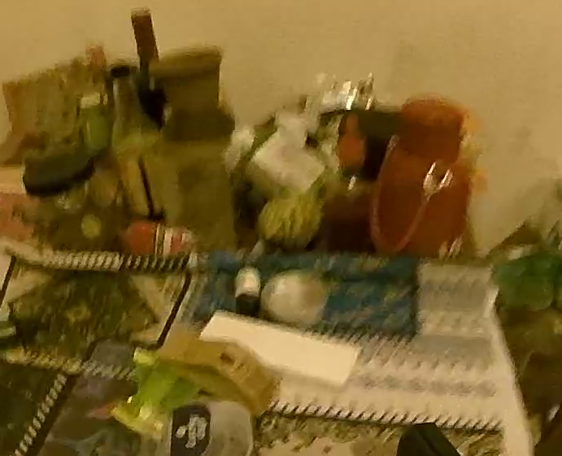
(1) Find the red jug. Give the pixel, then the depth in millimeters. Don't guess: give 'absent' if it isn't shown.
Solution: (422, 183), 482 mm
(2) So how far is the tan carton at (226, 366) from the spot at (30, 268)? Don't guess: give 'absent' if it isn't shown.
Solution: 325 mm.
